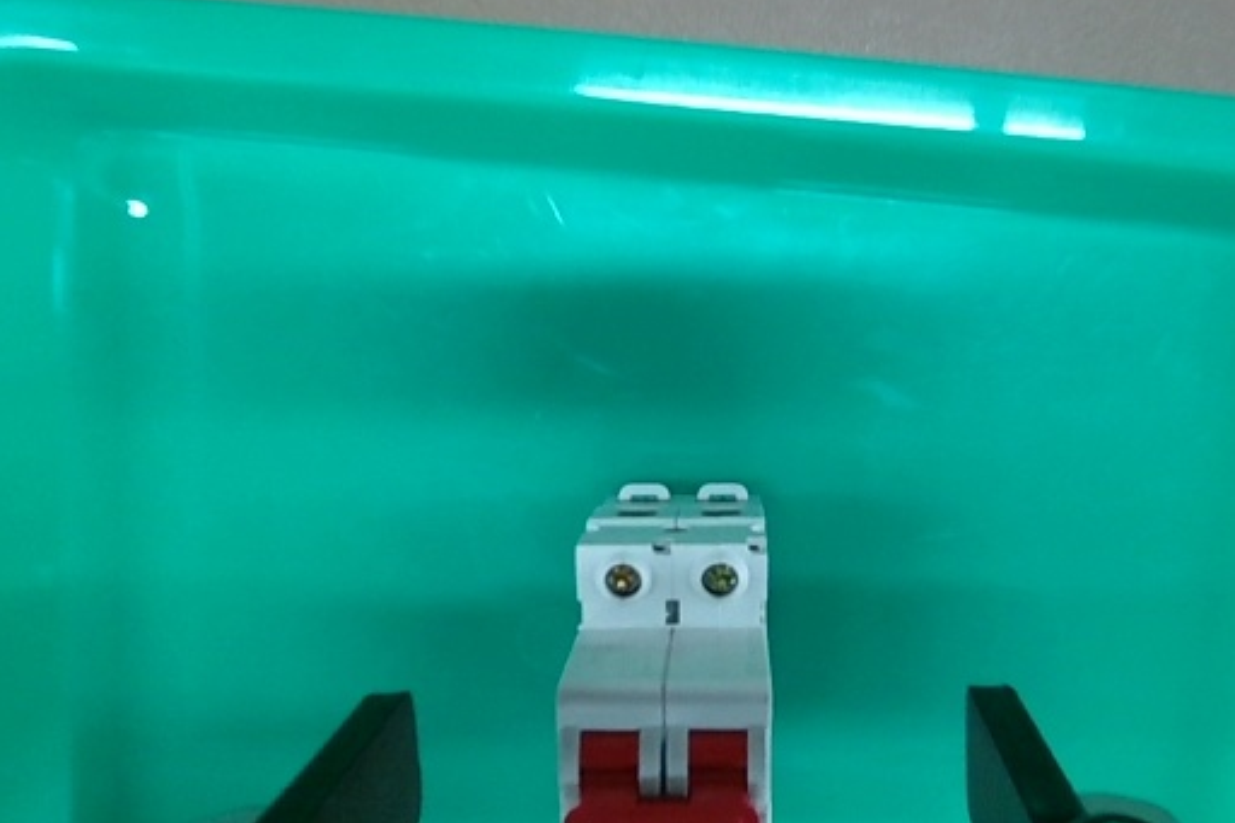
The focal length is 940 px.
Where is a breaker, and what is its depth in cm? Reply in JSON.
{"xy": [669, 710], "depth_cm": 15.3}
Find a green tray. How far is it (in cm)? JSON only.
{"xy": [1233, 510], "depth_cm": 21.8}
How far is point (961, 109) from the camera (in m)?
0.17
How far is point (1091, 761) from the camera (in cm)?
22.6
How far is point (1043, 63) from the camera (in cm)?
20.4
